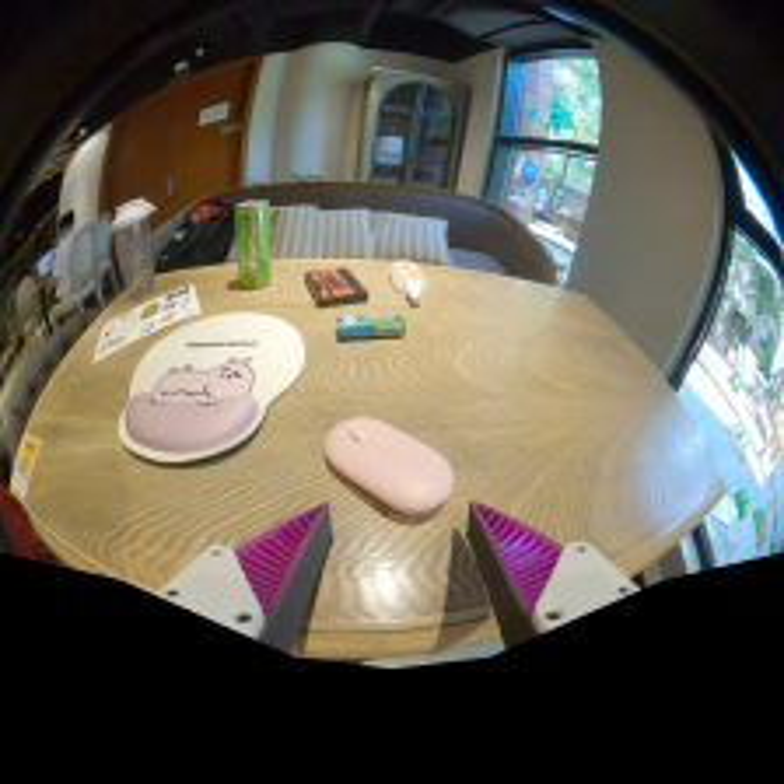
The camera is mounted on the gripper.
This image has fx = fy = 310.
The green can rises 138 millimetres from the table.
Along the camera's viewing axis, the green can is 373 millimetres out.
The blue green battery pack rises 21 millimetres from the table.
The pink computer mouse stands 20 millimetres high.
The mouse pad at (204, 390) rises 20 millimetres from the table.
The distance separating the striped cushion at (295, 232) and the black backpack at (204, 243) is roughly 433 millimetres.
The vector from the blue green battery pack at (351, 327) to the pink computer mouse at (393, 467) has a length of 194 millimetres.
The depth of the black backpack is 1036 millimetres.
